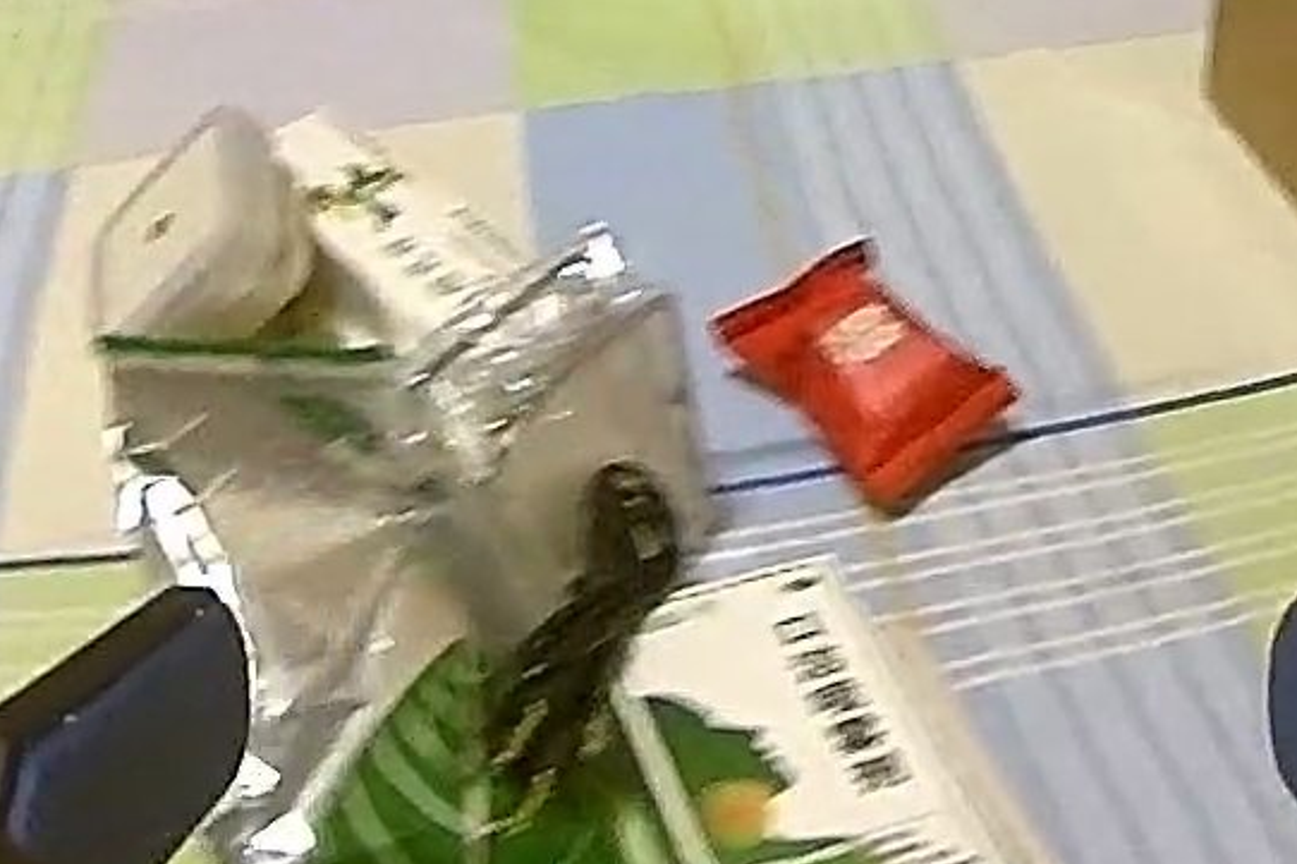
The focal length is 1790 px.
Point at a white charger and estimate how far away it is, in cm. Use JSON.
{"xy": [206, 221], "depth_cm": 42.3}
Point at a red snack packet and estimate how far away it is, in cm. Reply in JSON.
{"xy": [869, 376], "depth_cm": 42.5}
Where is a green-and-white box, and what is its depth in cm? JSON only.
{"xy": [865, 843], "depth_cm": 30.3}
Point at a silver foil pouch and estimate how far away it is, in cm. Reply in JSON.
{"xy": [398, 472], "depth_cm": 35.1}
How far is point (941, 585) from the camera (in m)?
0.399
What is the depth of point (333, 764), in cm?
30.5
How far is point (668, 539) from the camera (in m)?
0.368
